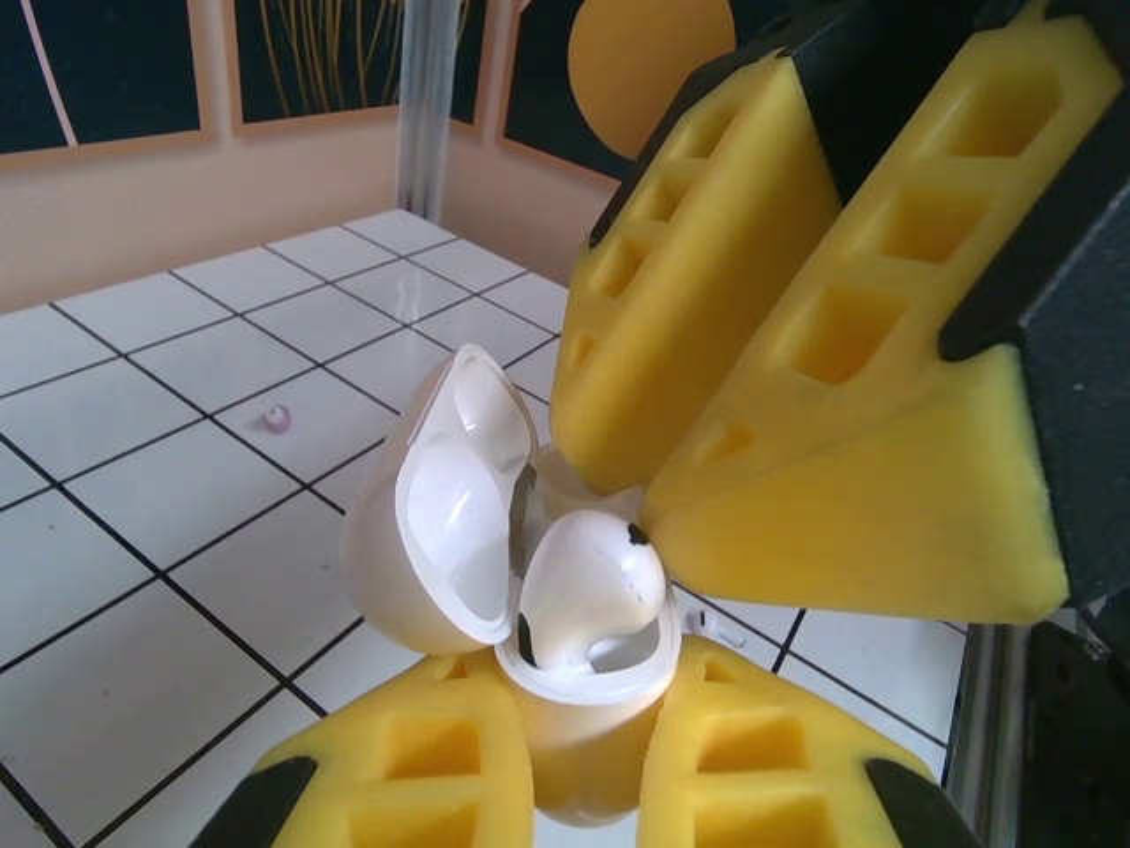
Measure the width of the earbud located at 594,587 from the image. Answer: 1.6 centimeters
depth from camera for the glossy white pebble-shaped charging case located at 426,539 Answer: 7.5 centimeters
